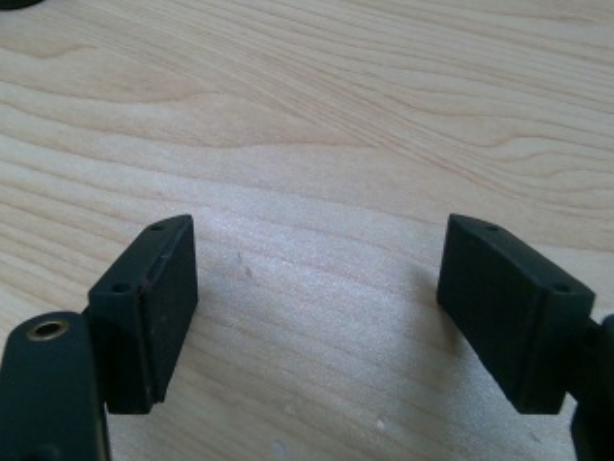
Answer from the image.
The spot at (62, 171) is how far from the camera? around 12.1 centimeters
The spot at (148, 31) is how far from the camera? around 15.2 centimeters
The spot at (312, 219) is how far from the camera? around 11.7 centimeters
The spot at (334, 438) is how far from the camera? around 9.2 centimeters
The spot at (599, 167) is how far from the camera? around 13.0 centimeters
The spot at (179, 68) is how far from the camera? around 14.4 centimeters
